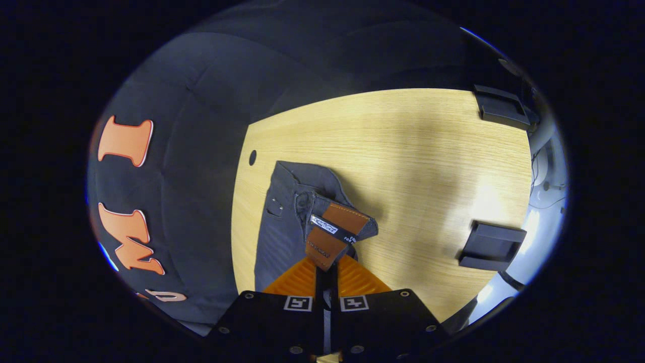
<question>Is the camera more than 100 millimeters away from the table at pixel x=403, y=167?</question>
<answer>yes</answer>
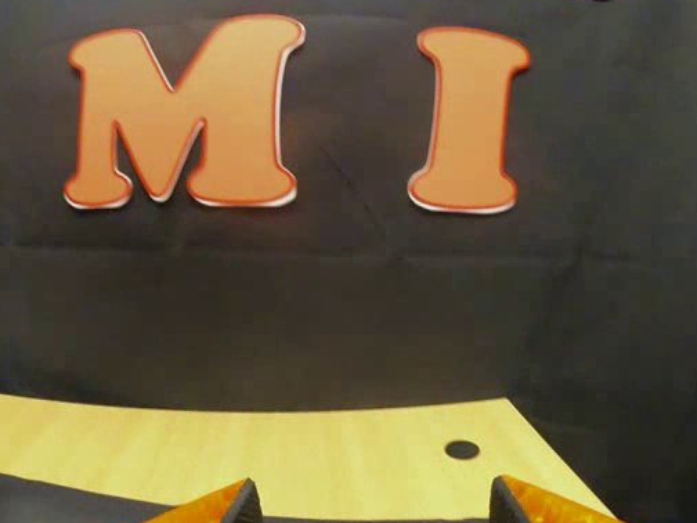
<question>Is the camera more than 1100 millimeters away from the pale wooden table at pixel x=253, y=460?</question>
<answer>no</answer>
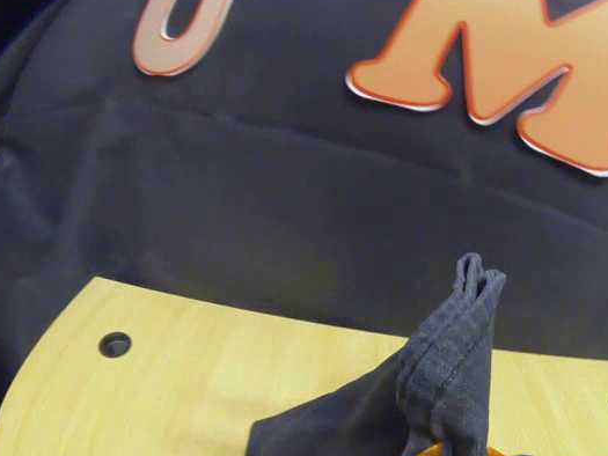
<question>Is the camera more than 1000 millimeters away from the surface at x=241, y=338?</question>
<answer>no</answer>
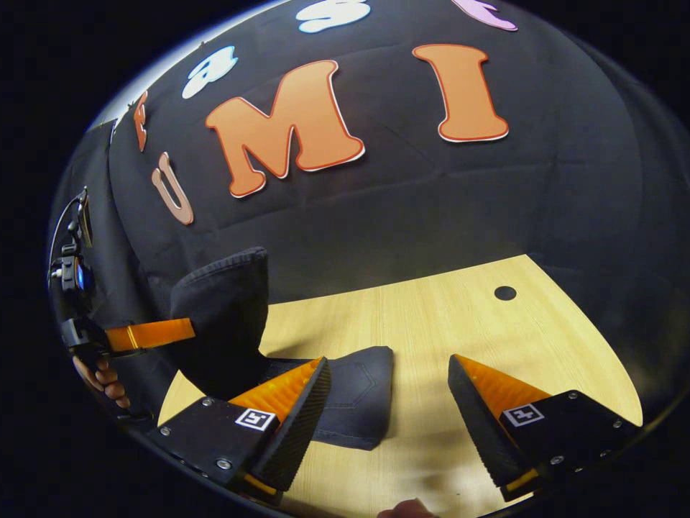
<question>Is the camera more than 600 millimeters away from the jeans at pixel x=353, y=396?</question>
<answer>no</answer>
